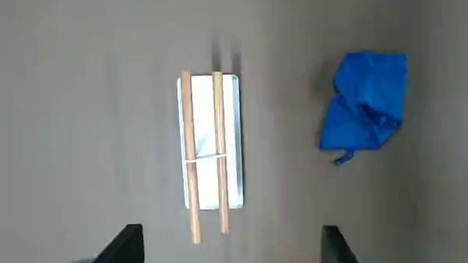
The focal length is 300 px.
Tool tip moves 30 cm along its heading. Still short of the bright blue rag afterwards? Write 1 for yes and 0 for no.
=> 1
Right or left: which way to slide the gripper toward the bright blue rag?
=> right
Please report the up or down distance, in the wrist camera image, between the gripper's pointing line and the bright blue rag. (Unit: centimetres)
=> up 3.0 cm
